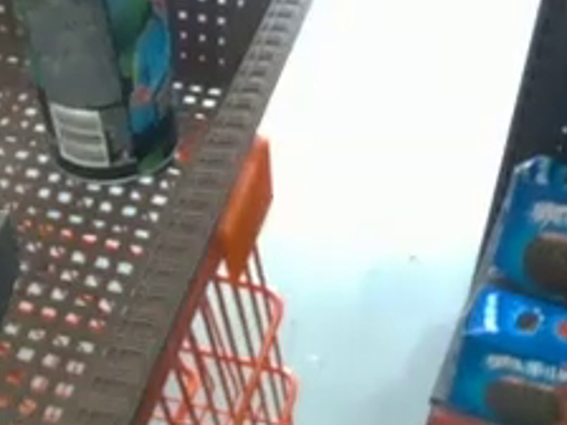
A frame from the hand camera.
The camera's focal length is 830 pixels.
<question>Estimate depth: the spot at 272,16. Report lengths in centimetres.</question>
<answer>38.0 cm, roughly.</answer>
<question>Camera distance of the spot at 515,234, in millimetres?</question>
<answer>Maybe 693 mm.</answer>
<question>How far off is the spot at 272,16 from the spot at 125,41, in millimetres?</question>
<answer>68 mm or so.</answer>
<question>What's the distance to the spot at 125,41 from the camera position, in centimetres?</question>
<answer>About 35.6 cm from the camera.</answer>
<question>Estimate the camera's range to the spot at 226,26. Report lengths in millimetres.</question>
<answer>It's 451 mm away.</answer>
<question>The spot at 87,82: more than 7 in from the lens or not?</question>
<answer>yes</answer>
